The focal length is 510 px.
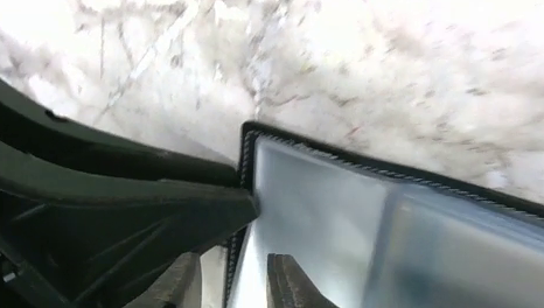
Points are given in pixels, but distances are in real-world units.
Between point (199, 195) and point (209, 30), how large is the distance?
0.080 m

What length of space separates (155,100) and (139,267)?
9.8 cm

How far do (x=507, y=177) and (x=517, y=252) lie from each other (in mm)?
22

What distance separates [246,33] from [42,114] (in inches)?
3.42

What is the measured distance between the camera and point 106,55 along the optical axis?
28.5cm

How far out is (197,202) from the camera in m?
0.190

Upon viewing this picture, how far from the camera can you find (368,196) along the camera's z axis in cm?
18.3

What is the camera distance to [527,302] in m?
0.143

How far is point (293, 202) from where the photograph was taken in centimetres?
20.6

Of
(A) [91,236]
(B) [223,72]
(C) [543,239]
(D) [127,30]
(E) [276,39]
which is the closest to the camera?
(C) [543,239]

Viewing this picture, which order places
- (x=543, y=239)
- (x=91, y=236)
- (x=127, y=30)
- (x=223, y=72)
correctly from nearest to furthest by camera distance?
(x=543, y=239) → (x=91, y=236) → (x=223, y=72) → (x=127, y=30)

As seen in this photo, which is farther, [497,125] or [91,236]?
[91,236]

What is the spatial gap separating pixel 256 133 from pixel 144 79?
0.271 feet

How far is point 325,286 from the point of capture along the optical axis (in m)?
0.200

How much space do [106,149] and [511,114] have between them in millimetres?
140

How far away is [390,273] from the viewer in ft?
0.580

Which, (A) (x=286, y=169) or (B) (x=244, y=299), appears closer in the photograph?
(A) (x=286, y=169)

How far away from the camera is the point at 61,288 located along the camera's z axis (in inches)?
6.70

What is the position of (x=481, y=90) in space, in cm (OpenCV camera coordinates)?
(6.2, -1.9, 15.5)

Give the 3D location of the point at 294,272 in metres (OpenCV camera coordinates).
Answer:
(0.005, 0.029, 0.123)

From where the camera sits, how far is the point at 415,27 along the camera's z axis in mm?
166

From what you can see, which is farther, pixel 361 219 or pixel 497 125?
pixel 361 219

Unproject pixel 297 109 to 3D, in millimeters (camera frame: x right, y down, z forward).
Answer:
(10, -17, 201)
